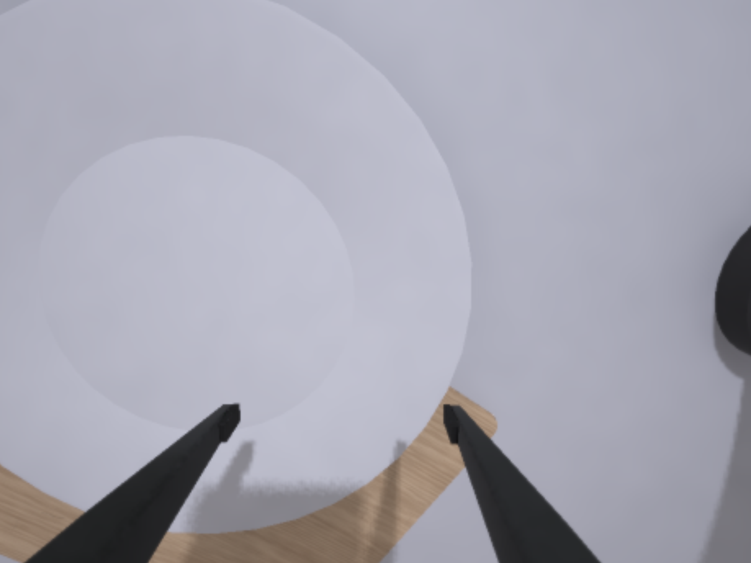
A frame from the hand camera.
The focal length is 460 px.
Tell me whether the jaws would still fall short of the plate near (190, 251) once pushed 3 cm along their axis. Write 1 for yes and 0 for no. 1
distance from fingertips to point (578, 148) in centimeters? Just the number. 16.4
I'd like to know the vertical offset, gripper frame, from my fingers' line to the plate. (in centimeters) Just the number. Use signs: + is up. +4.8
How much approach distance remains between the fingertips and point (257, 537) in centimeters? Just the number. 9.1
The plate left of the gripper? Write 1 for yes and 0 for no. 1
